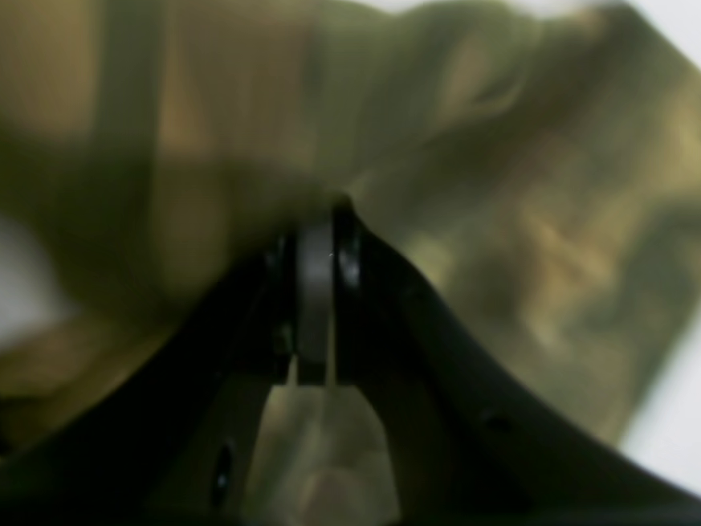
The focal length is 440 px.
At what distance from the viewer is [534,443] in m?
0.054

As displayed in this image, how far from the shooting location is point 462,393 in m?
0.061

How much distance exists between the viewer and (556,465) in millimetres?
51

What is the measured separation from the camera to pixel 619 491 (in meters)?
0.049

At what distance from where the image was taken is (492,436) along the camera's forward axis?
5.5cm
